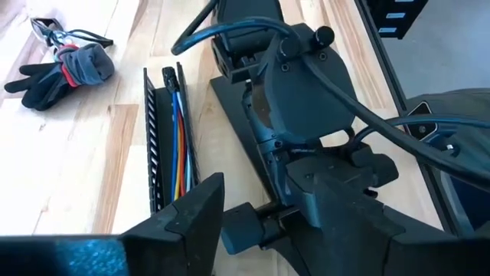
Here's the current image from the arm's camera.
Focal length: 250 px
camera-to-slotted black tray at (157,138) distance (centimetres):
33.9
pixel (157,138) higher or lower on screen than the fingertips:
higher
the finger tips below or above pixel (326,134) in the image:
below
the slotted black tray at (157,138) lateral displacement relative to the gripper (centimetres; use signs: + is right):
-13.4
